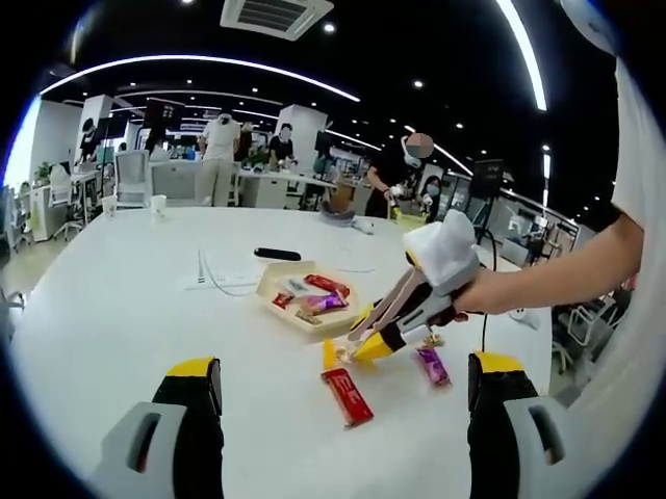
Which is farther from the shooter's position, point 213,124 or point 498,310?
point 213,124

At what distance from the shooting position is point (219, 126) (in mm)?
1687

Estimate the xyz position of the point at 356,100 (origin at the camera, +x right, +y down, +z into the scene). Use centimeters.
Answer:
(32.6, -317.8, 367.2)

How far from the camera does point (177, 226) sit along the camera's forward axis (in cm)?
56.7

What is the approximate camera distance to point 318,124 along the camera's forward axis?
5.21 meters

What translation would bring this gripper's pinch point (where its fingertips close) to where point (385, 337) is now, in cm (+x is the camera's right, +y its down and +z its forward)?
(5.4, 4.3, 11.3)

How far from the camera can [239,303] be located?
0.35m

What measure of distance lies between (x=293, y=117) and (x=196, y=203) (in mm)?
4729

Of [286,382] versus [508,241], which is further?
[508,241]

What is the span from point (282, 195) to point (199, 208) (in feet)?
6.83

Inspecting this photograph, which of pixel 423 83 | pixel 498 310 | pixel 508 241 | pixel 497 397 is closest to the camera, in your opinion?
pixel 497 397

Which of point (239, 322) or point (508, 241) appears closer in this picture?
point (239, 322)

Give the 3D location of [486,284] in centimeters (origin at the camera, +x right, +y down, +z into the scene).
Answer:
(17.1, 3.3, 21.5)

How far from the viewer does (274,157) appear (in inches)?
138.01

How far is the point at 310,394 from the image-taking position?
0.23 meters

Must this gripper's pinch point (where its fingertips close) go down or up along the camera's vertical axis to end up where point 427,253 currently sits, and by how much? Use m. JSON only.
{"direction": "up", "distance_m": 0.053}

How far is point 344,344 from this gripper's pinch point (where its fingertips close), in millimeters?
192

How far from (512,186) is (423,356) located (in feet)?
22.75

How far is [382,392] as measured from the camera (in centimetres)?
24.8

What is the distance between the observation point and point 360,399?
220 mm

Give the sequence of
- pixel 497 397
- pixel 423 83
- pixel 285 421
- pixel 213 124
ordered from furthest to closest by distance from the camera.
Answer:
pixel 423 83 → pixel 213 124 → pixel 285 421 → pixel 497 397

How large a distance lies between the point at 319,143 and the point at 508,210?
5.28 metres

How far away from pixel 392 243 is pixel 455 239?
737mm

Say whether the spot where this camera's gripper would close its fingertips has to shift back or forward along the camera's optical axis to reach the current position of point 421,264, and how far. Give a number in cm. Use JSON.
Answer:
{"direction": "forward", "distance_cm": 9.7}

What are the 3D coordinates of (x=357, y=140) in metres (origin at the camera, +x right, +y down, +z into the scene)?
(0.473, -3.205, 5.528)

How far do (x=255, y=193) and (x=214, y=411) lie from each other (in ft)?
9.43

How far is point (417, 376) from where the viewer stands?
0.28 m
